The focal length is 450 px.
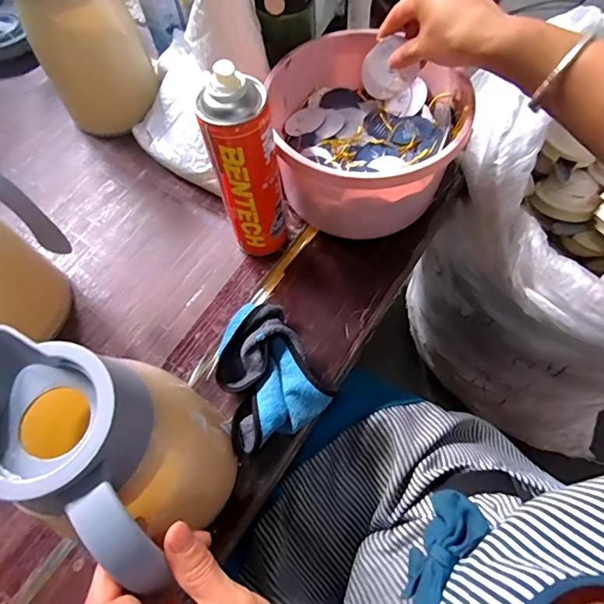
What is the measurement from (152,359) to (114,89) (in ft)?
1.23

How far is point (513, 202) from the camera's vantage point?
0.52 metres

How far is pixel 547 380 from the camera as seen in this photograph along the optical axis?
738mm

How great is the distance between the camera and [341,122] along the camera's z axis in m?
0.54

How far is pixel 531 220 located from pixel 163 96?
0.50 m

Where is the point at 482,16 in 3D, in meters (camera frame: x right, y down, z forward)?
(0.153, -0.242, 0.384)

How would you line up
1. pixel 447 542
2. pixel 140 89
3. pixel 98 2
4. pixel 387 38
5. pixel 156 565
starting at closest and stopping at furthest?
pixel 156 565 → pixel 447 542 → pixel 387 38 → pixel 98 2 → pixel 140 89

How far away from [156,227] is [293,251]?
7.08 inches

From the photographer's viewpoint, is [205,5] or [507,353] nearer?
[205,5]

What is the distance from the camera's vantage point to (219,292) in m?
0.54

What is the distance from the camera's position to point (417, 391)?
1.55 metres

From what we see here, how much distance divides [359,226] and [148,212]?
0.28m

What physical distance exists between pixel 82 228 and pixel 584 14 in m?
0.70

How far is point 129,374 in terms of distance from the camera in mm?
290

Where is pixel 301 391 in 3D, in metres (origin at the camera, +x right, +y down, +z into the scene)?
(0.000, 0.089, 0.448)

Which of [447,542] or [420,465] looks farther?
[420,465]

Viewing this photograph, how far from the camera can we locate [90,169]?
65.1cm

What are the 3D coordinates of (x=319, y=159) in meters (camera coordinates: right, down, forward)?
(0.020, -0.162, 0.512)

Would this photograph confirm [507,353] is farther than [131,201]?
Yes

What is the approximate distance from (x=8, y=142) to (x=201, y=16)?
39.9cm

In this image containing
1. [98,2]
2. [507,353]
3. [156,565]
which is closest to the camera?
[156,565]

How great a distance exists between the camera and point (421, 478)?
0.49m

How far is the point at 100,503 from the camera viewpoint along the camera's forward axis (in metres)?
0.23
